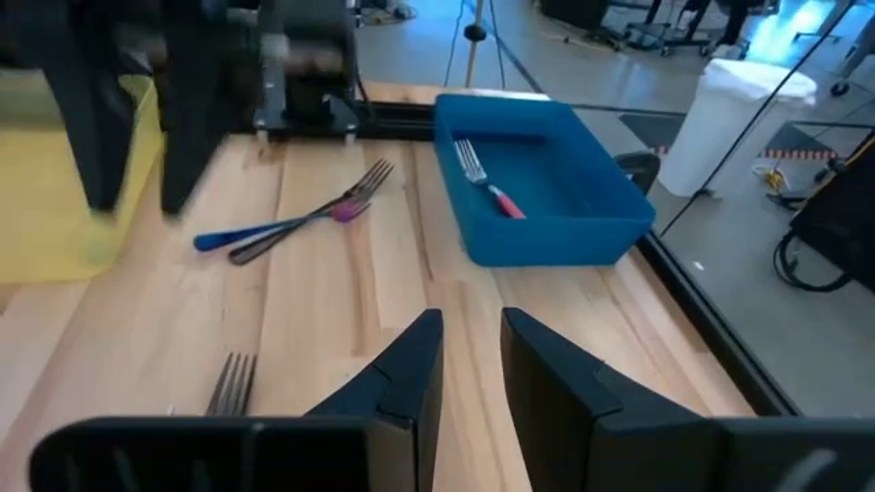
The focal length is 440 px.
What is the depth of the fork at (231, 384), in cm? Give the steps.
Real size ≈ 2.4 cm
Edges: (217, 382), (251, 389)
Size in the image = sqrt((251 - 217)^2 + (389 - 382)^2) = 35 px
Distance = focal length * real size / size in the image = 440 * 2.4 / 35 = 30.2 cm
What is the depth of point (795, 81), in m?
2.021
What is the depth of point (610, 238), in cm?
42.6
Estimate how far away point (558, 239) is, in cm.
41.7
